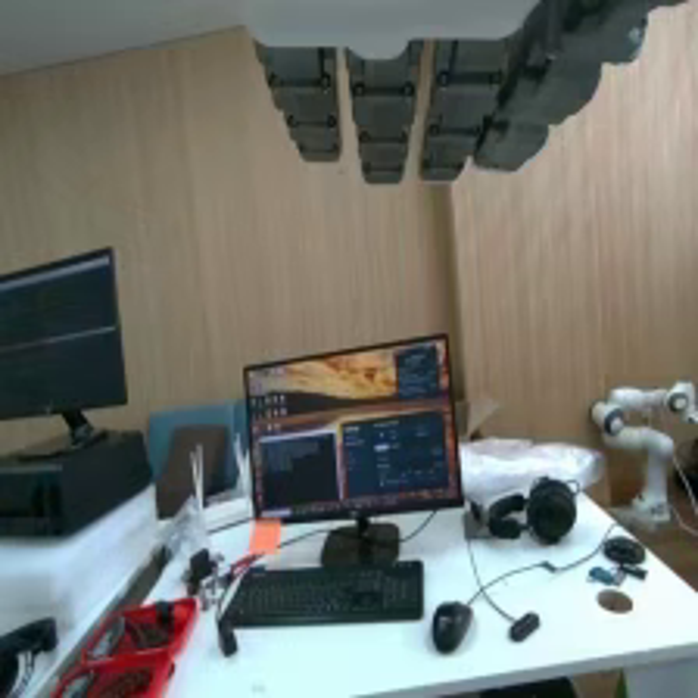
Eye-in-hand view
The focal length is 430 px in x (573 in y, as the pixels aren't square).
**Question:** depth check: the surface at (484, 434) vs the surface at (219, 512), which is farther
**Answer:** I'd go with the surface at (484, 434).

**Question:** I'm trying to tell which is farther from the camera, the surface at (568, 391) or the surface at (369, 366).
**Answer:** The more distant is the surface at (568, 391).

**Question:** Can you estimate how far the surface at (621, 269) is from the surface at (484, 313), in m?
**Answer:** That's roughly 0.85 m.

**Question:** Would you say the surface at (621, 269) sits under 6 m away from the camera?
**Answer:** Yes.

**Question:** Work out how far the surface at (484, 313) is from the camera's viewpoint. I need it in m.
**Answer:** The depth is 2.46 m.

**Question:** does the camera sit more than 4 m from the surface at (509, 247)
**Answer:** No.

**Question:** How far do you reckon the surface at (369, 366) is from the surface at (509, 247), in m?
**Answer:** It comes to 1.70 m.

